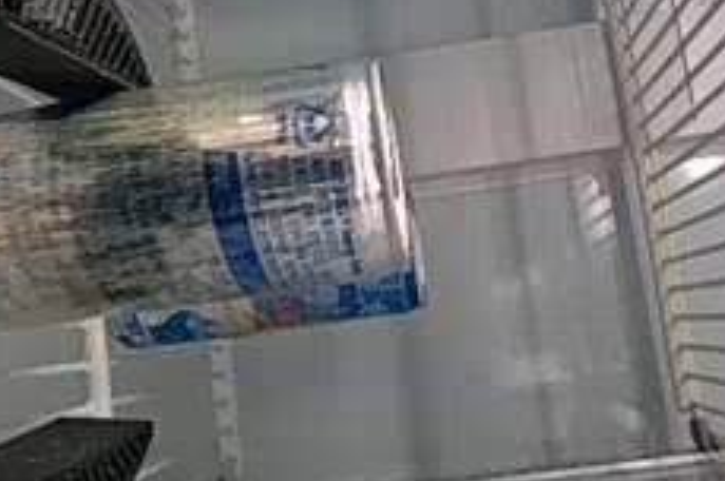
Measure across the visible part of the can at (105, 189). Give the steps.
Actual span ≈ 4.5 cm
Endpoints: (94, 106), (120, 303)
Apparent span = sqrt((120 - 94)^2 + (303 - 106)^2) = 199 px
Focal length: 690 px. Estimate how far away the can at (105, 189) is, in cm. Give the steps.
Distance = focal length * actual span / apparent span = 690 * 4.5 / 199 = 15.6 cm
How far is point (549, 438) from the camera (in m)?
0.428
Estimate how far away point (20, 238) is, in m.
0.149
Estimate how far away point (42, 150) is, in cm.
15.0
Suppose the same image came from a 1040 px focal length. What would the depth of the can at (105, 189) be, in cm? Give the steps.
Distance = focal length * actual span / apparent span = 1040 * 4.5 / 199 = 23.5 cm
